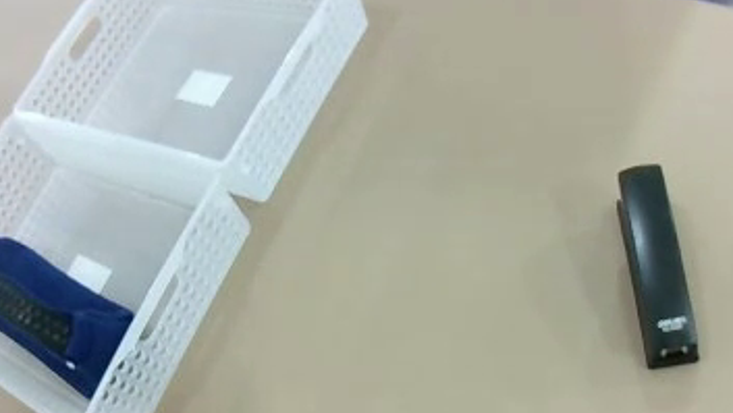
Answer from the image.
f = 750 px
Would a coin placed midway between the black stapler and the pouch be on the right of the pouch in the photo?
yes
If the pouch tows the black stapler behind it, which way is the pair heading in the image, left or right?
left
